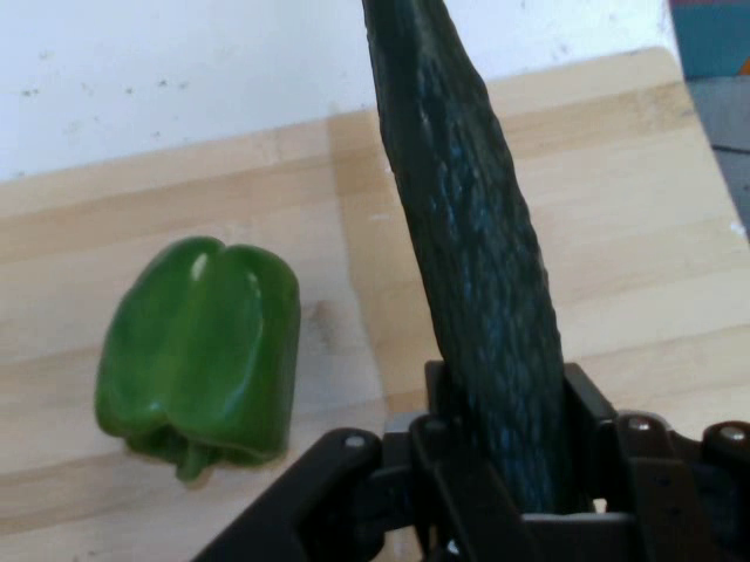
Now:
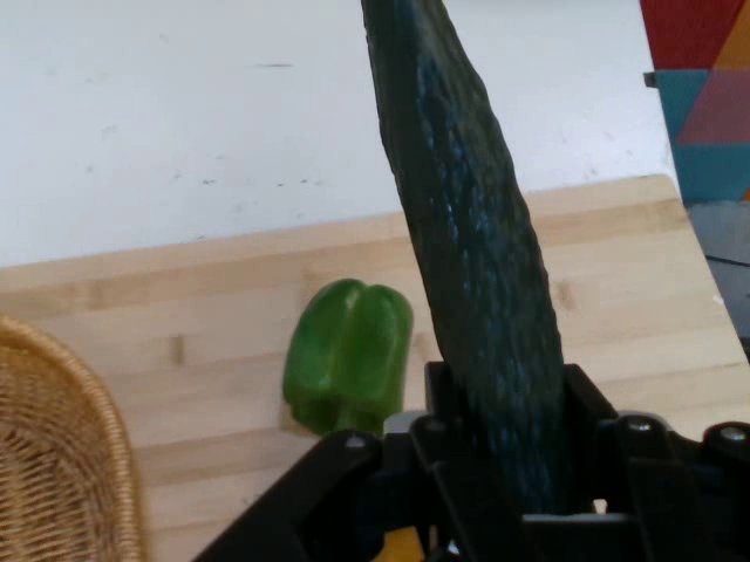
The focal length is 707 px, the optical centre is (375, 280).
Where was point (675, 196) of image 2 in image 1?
[677, 77]
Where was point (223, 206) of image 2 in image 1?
[49, 126]
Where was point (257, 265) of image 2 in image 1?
[91, 211]
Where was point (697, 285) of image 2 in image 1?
[709, 207]
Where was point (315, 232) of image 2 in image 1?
[174, 158]
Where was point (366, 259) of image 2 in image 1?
[245, 195]
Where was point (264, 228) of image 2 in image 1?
[107, 155]
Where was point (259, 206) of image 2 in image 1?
[100, 123]
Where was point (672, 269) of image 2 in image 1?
[673, 187]
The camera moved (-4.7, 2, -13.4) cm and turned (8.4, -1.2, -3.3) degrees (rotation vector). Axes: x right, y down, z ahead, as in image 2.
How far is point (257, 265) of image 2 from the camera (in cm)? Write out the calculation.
In image 1: (91, 211)
Lens distortion: small
With the camera's turn undone = (91, 211) rotated by (-8.4, 1.2, 3.3) degrees = (111, 299)
Disparity in x = 111 - 257 = -146 px
Pixels from centre = 111 - 375 = -264 px
Depth = (focal length * move right - pixels from centre * move ahead) / disparity = (707 * (-4.7) - (-264) * (-13.4)) / (-146) = (-3322.9 - 3537.6) / (-146) = -6860.5 / (-146) = 47.0 cm
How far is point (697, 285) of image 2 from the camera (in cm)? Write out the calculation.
In image 1: (709, 207)
Lens distortion: small
With the camera's turn undone = (709, 207) rotated by (-8.4, 1.2, 3.3) degrees = (727, 331)
Disparity in y = 331 - 285 = 46 px
Pixels from centre = 331 - 280 = 51 px
Depth = (focal length * move down - pixels from centre * move ahead) / disparity = (707 * 2 - 51 * (-13.4)) / 46 = (1414 - (-683.4)) / 46 = 2097.4 / 46 = 45.6 cm
